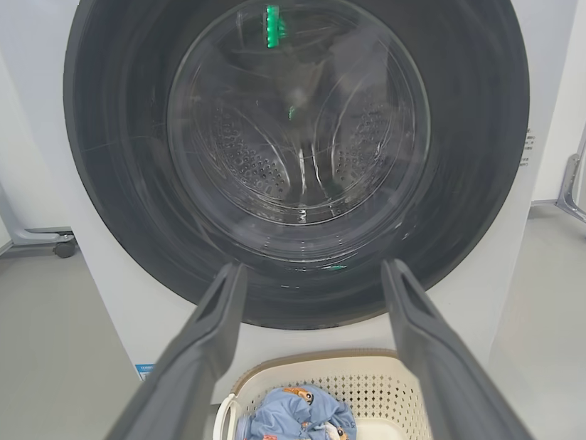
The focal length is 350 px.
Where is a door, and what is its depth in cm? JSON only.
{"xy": [136, 174], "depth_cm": 39.8}
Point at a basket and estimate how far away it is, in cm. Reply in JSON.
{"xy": [378, 393], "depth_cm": 56.8}
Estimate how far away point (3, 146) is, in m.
1.009
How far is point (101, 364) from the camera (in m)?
0.732
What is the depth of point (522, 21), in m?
0.353
